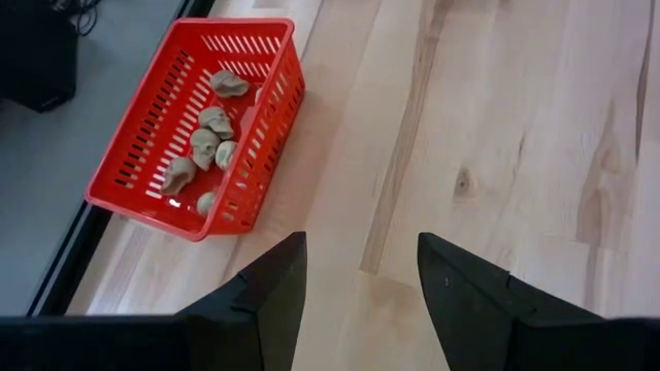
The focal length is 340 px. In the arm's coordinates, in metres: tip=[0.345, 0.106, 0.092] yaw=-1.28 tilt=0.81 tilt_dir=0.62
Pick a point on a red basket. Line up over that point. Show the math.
Red basket: at (144, 194)
Where the gripper would land: (405, 284)
Gap right in the picture ≈ -0.188 m
Gap up in the picture ≈ 0.070 m
Picture right, in the arm's axes = (cos(yaw), sin(yaw)) = (cos(-1.28), sin(-1.28)) = (0.287, -0.958)
Picture up, in the arm's axes = (-sin(yaw), cos(yaw)) = (0.958, 0.287)
Move = gap right × picture right + gap up × picture up = -0.188 × (0.287, -0.958) + 0.070 × (0.958, 0.287) = (0.013, 0.200) m
Target = tip + move = (0.345, 0.106) + (0.013, 0.200) = (0.358, 0.306) m
Length of the move = √(0.013² + 0.200²) = 0.200 m
Lined up before the move (within 0.02 m)? 0.200 ≥ 0.02, so no
